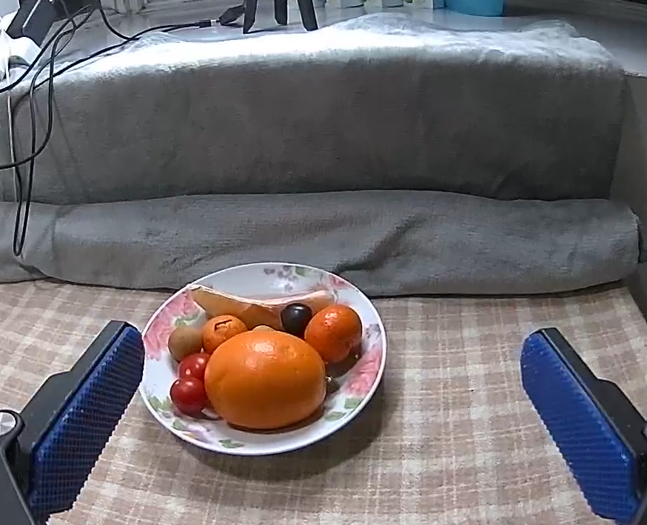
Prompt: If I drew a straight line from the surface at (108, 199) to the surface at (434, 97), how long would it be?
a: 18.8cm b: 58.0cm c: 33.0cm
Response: c

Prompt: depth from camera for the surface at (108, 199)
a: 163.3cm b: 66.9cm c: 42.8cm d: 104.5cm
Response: c

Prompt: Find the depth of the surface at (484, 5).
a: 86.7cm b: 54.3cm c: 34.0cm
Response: b

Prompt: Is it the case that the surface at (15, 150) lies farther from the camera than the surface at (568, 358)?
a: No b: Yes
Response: b

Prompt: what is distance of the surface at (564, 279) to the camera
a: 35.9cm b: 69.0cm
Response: a

